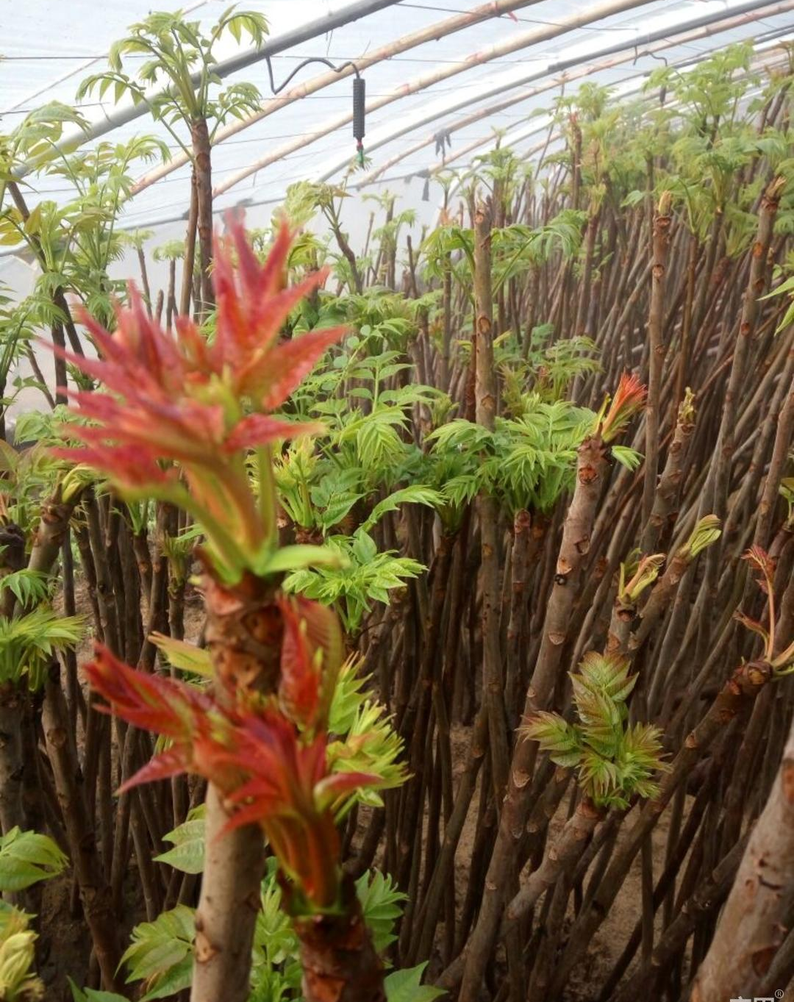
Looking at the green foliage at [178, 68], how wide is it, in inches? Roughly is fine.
9 inches
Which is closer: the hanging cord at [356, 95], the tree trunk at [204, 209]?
the tree trunk
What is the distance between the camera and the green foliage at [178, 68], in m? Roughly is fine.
1.22 meters
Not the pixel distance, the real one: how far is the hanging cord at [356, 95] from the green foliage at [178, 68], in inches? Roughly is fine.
56 inches
